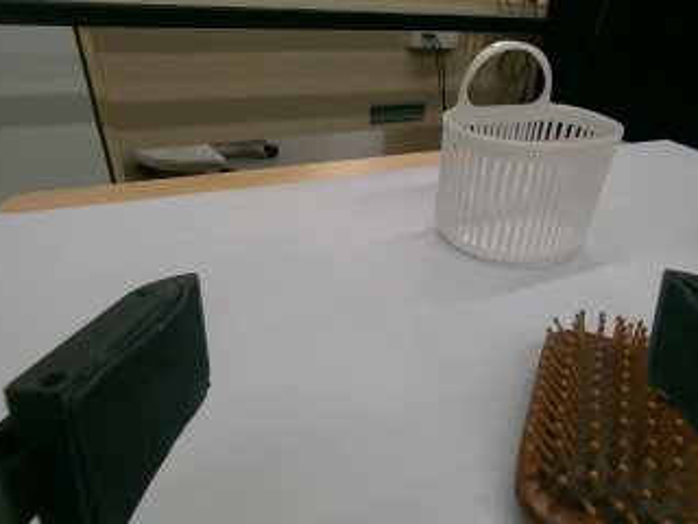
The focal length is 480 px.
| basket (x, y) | (522, 186) |
